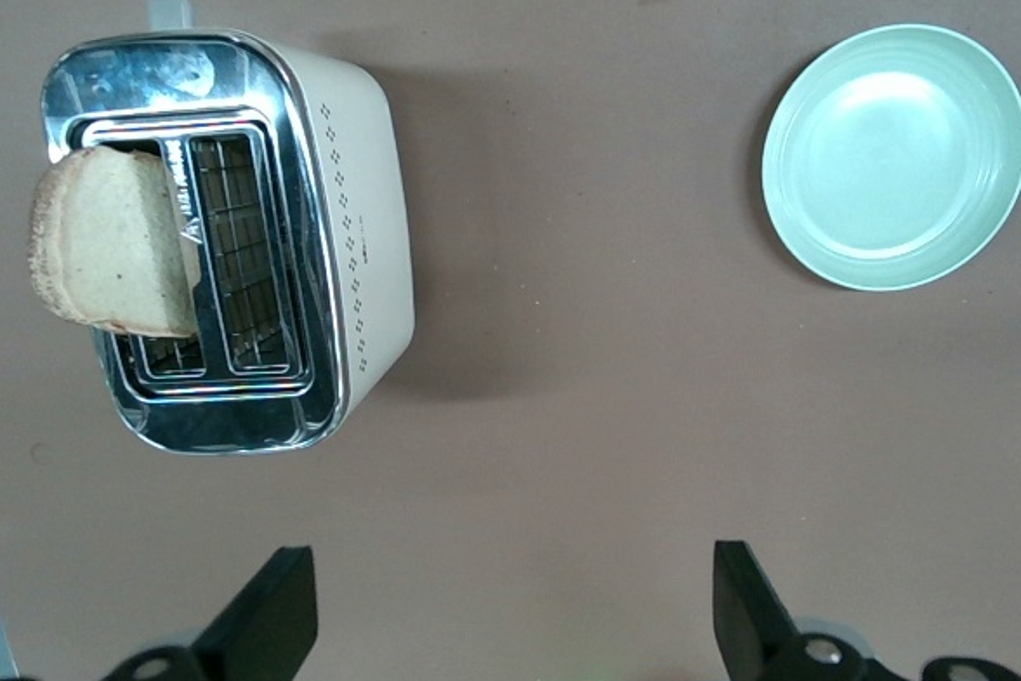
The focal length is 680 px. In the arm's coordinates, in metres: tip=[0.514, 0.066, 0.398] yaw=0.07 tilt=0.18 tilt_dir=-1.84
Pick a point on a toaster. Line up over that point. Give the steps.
Toaster: at (271, 136)
Going straight down, the gripper lands at: (577, 252)
Gap right in the picture ≈ -0.159 m
Gap up in the picture ≈ 0.100 m
Picture right, in the arm's axes = (cos(yaw), sin(yaw)) = (cos(0.07), sin(0.07)) = (0.998, 0.070)
Picture up, in the arm's axes = (-sin(yaw), cos(yaw)) = (-0.070, 0.998)
Move = gap right × picture right + gap up × picture up = -0.159 × (0.998, 0.070) + 0.100 × (-0.070, 0.998) = (-0.166, 0.089) m
Goal = tip + move = (0.514, 0.066) + (-0.166, 0.089) = (0.348, 0.155) m
Distance to move = √((-0.166)² + 0.089²) = 0.188 m
Lined up already (within 0.02 m)? 0.188 ≥ 0.02, so no
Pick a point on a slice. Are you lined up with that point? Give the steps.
Slice: at (106, 249)
Going straight down, the gripper lands at: (577, 252)
Gap right in the picture ≈ -0.245 m
Gap up in the picture ≈ 0.044 m
Picture right, in the arm's axes = (cos(yaw), sin(yaw)) = (cos(0.07), sin(0.07)) = (0.998, 0.070)
Picture up, in the arm's axes = (-sin(yaw), cos(yaw)) = (-0.070, 0.998)
Move = gap right × picture right + gap up × picture up = -0.245 × (0.998, 0.070) + 0.044 × (-0.070, 0.998) = (-0.248, 0.027) m
Goal = tip + move = (0.514, 0.066) + (-0.248, 0.027) = (0.266, 0.093) m
Distance to move = √((-0.248)² + 0.027²) = 0.249 m
Lined up (within 0.02 m)? 0.249 ≥ 0.02, so no
